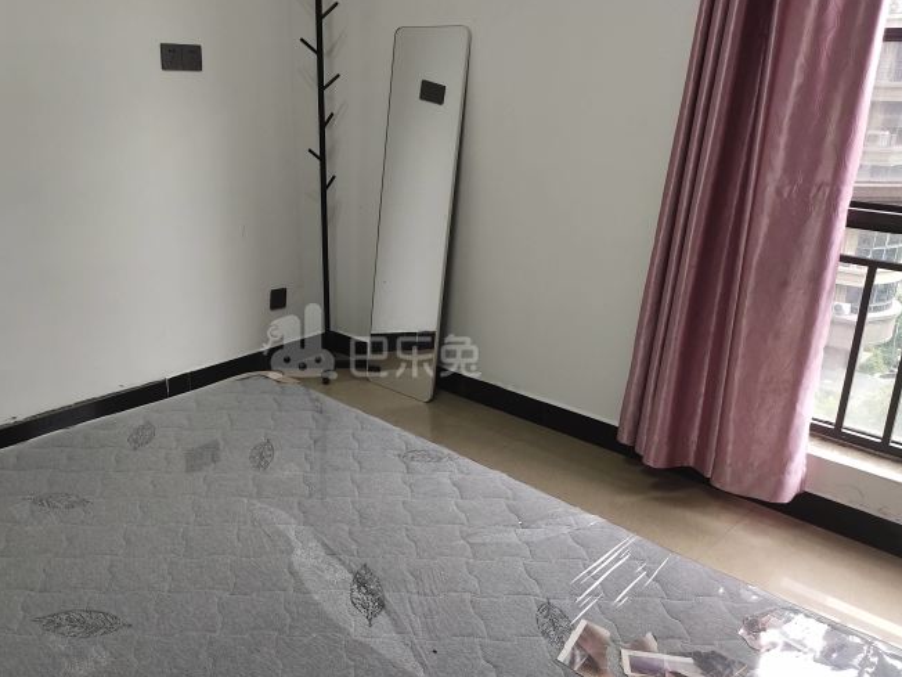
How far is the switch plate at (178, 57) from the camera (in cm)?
276.3
